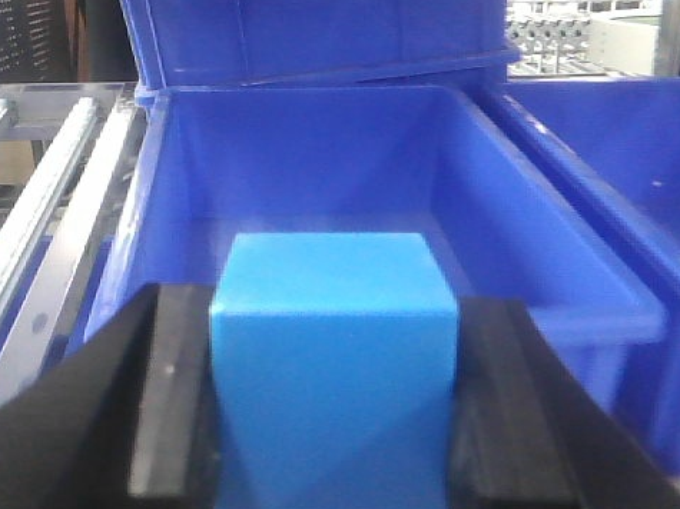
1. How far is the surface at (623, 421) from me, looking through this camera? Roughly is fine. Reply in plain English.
Estimated at 55 cm.
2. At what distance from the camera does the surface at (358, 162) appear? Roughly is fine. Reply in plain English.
Approximately 81 cm.
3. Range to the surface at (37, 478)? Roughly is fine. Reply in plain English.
Estimated at 7 cm.
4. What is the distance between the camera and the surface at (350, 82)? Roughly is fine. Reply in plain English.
I'd estimate 79 cm.
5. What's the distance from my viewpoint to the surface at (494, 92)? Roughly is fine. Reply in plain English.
Roughly 79 cm.
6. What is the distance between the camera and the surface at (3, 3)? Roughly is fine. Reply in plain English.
The camera is 203 cm from the surface at (3, 3).
